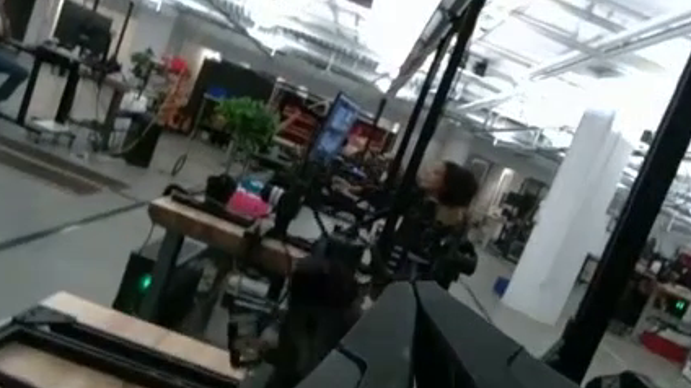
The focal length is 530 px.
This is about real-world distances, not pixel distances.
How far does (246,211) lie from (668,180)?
5.245 feet

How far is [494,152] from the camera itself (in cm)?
552.5

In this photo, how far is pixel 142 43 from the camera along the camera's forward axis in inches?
216.38

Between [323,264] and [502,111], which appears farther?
[502,111]

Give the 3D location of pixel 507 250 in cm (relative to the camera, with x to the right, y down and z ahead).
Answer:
(173.1, 60.1, 552.0)

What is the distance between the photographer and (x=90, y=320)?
0.82 metres

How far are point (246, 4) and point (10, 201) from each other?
2.92 meters

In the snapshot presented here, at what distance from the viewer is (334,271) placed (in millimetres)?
583

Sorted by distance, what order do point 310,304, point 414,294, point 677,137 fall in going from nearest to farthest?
point 414,294 → point 310,304 → point 677,137

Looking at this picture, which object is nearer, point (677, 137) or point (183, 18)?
point (677, 137)

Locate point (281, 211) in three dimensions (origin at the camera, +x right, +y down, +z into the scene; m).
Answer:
(-0.235, 0.065, 1.968)

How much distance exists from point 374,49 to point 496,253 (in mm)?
2482

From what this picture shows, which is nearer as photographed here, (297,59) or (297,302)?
(297,302)

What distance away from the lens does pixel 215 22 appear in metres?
5.48

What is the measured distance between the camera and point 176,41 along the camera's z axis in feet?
18.02

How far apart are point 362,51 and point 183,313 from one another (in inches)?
146.98

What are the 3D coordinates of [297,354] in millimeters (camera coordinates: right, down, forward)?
(-53, 179, 582)

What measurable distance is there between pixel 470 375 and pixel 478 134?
18.589ft

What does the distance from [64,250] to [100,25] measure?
3.03 meters

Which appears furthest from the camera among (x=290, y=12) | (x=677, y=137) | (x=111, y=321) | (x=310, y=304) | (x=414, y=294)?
(x=290, y=12)

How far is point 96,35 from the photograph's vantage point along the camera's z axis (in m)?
5.36

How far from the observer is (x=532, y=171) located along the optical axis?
5.51 meters

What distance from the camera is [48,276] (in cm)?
282.0
